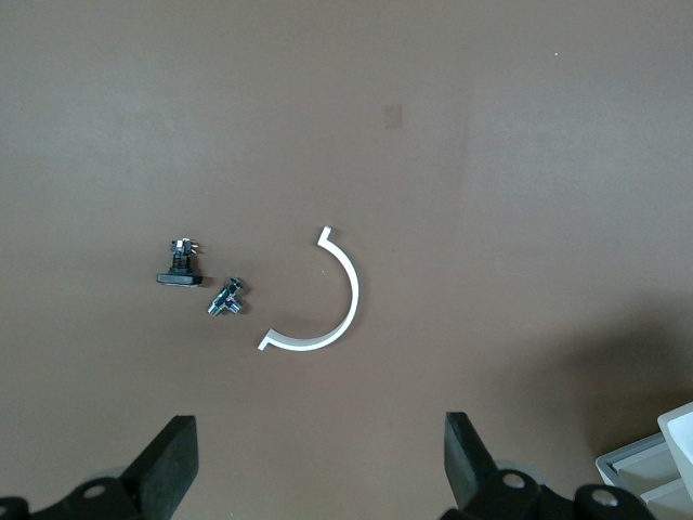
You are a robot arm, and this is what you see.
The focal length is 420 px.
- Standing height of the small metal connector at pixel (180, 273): 23mm
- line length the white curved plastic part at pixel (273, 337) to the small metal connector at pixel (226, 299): 83mm
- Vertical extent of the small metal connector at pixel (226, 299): 15mm
